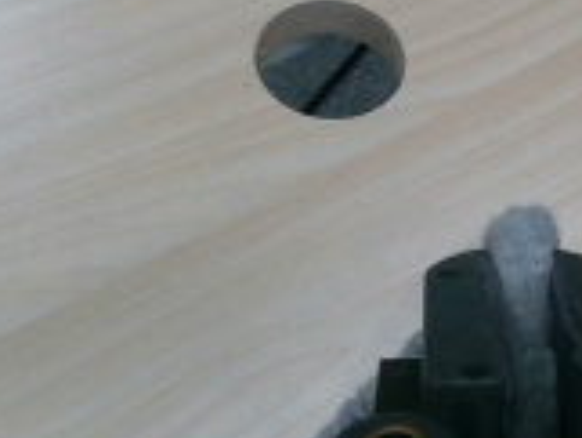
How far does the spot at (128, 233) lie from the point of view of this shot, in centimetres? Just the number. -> 24.5
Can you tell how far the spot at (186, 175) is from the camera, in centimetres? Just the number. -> 25.4
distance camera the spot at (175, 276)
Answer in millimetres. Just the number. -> 238
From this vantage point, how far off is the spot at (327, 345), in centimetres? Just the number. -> 22.6
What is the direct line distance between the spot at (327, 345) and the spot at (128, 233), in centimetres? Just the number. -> 6.8
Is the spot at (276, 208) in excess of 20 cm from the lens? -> yes
